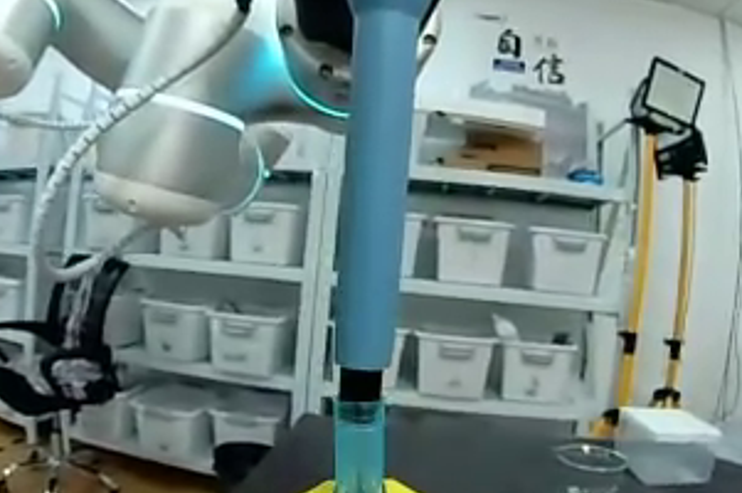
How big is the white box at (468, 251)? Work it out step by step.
Physical size: about 24.5 cm
Edge pixels: (439, 248), (505, 255)
Apparent size = sqrt((505 - 439)^2 + (255 - 248)^2) = 66 px
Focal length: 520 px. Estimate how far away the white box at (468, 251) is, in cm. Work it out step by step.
Depth = focal length * physical size / apparent size = 520 * 24.5 / 66 = 193.0 cm
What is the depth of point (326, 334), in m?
1.93
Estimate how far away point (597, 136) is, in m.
2.25
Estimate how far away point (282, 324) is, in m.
1.94
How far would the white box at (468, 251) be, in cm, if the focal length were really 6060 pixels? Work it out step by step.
Depth = focal length * physical size / apparent size = 6060 * 24.5 / 66 = 2249.5 cm
